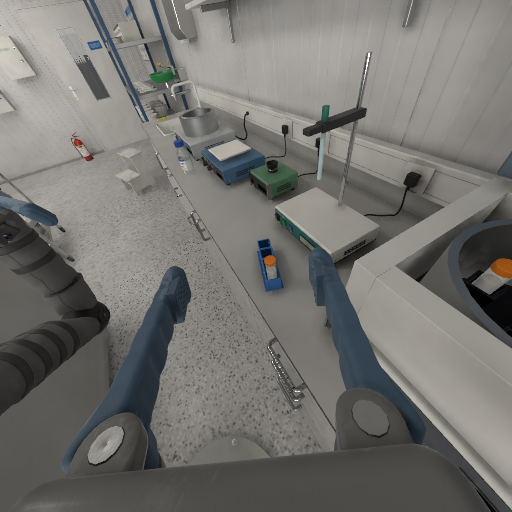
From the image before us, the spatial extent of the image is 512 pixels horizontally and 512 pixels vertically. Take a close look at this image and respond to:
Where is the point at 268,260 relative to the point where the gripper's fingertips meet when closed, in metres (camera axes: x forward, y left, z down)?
(0.370, -0.040, -0.004)

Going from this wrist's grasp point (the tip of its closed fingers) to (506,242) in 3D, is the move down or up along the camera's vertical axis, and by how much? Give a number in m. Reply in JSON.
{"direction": "up", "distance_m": 0.040}

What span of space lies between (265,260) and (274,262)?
0.025 meters

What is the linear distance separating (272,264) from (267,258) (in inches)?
0.89

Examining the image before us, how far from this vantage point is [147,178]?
301.1 cm

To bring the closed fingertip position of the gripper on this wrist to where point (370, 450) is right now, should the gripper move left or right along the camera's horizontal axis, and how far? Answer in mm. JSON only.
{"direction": "right", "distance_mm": 32}

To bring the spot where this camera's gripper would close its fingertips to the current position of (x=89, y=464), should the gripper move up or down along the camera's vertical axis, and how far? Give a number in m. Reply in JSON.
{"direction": "down", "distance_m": 0.041}

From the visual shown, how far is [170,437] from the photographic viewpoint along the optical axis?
3.728 feet

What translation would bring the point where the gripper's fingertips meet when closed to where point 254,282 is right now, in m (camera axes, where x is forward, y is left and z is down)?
(0.470, -0.002, 0.067)

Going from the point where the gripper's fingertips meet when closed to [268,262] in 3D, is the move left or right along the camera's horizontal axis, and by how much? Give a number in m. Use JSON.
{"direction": "right", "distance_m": 0.039}

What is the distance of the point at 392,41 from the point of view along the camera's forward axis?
593 millimetres

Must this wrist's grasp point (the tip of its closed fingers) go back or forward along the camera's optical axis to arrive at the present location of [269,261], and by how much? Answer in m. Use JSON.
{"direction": "forward", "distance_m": 0.367}

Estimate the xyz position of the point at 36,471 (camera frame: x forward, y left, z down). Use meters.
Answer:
(0.778, 0.826, 0.811)

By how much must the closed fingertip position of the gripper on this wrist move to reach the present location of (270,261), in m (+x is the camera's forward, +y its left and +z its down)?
(0.367, -0.045, -0.001)

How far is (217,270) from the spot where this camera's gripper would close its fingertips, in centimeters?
174.1

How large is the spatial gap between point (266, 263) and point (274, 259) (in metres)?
0.024

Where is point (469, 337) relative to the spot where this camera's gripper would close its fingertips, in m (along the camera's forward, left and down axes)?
(0.063, -0.254, 0.079)

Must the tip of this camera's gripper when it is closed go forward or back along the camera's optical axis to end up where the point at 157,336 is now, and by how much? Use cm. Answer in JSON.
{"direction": "back", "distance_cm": 6.8}

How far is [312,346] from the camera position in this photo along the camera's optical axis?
500 millimetres

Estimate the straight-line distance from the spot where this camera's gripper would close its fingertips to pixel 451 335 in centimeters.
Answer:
25.8
